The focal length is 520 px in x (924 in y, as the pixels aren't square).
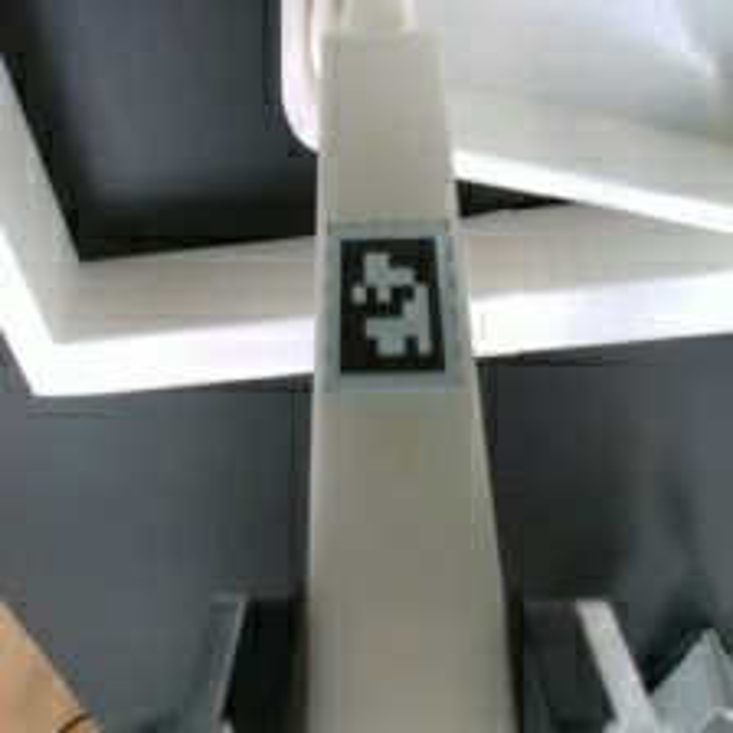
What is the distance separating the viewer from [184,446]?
30.5 cm

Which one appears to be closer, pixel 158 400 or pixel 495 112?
pixel 495 112

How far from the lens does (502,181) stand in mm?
195

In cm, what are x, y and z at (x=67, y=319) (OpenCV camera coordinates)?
(-13.3, -1.0, 22.7)

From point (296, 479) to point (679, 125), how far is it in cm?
22.4

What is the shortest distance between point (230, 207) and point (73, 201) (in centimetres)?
6.9

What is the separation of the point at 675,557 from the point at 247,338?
1.013 feet

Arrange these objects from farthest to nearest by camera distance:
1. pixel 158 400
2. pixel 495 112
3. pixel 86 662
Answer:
pixel 86 662
pixel 158 400
pixel 495 112

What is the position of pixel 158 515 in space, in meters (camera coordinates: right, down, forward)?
(-0.138, 0.056, 0.335)

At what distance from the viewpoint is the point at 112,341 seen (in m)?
0.225

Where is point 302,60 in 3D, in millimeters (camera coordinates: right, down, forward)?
(-24, -60, 183)

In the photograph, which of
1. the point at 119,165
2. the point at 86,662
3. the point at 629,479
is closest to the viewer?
the point at 119,165

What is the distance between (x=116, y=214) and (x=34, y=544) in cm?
19.5

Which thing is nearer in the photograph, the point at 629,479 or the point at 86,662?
the point at 629,479

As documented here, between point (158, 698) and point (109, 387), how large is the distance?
0.283 meters

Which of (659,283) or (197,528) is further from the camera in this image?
(197,528)

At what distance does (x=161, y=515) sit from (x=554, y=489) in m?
0.251

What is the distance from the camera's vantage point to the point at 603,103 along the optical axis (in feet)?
0.683

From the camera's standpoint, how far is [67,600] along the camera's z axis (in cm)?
38.3

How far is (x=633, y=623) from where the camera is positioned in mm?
401

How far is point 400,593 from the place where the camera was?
76 mm

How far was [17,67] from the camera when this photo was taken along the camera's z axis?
0.202m

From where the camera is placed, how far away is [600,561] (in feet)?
1.187
